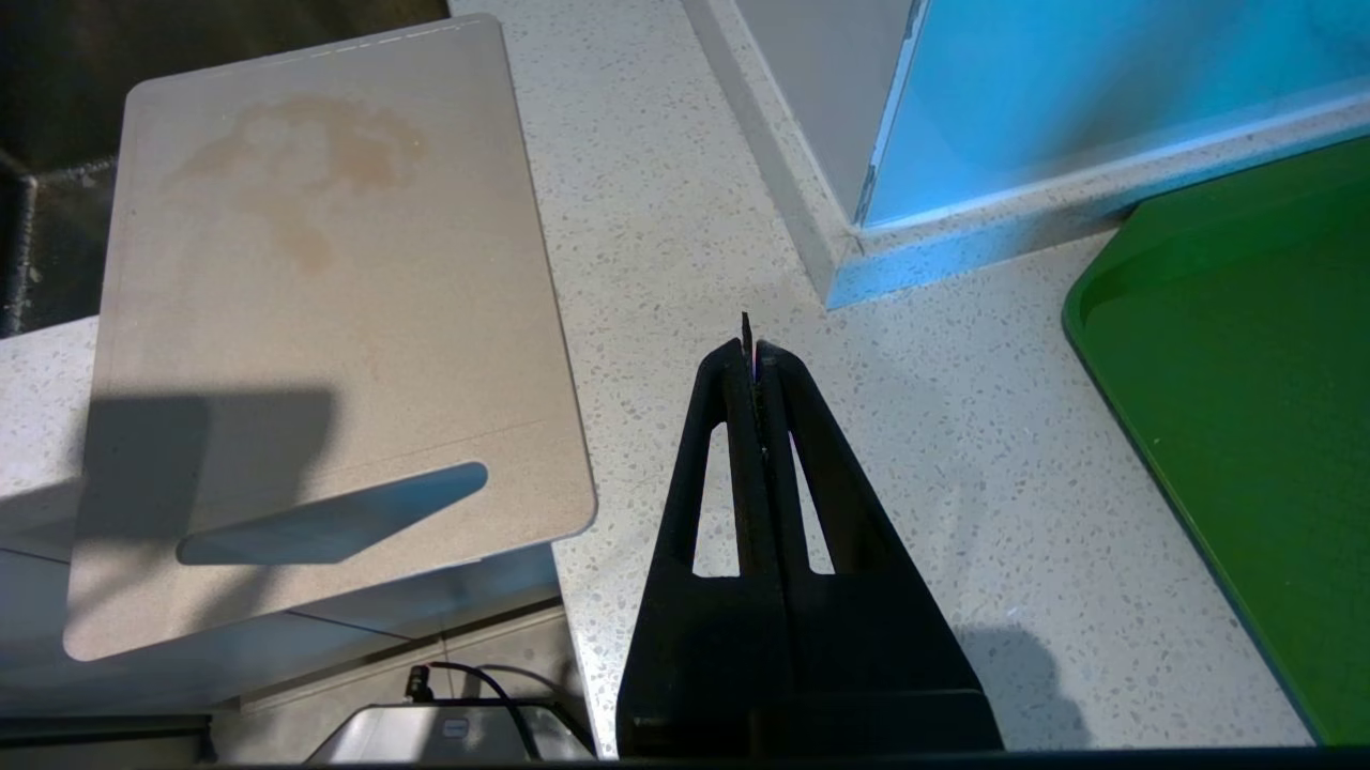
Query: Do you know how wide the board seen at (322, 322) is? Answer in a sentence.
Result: Edge to edge, the board seen at (322, 322) spans 25.8 cm.
